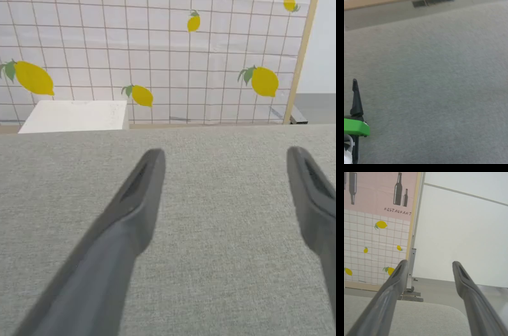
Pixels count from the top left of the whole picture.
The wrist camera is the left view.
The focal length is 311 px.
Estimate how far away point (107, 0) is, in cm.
68.2
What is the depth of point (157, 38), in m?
0.745
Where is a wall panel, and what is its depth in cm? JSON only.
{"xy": [63, 12], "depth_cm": 68.0}
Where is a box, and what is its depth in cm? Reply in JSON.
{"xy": [76, 117], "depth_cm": 73.9}
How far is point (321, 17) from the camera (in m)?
0.967
